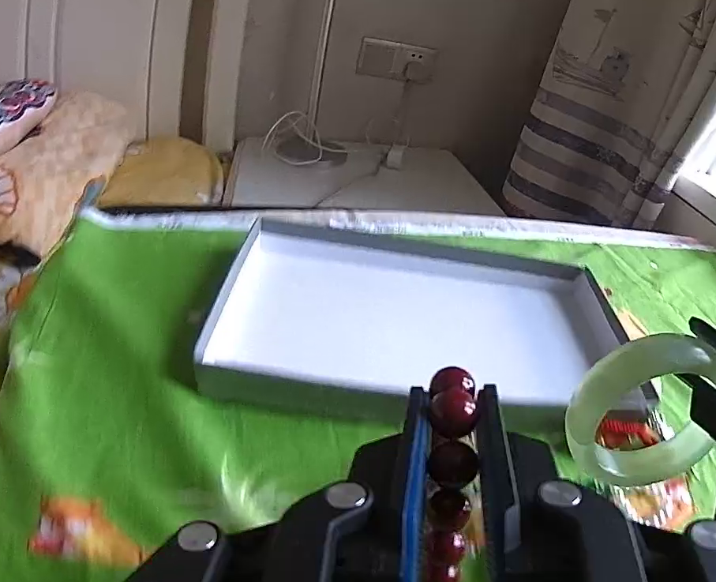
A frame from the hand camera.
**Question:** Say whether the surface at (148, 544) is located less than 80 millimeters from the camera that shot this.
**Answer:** no

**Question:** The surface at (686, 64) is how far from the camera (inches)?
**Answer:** 24.1 inches

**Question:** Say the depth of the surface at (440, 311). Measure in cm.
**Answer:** 37.0 centimeters

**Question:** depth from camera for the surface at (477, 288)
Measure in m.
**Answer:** 0.401 meters

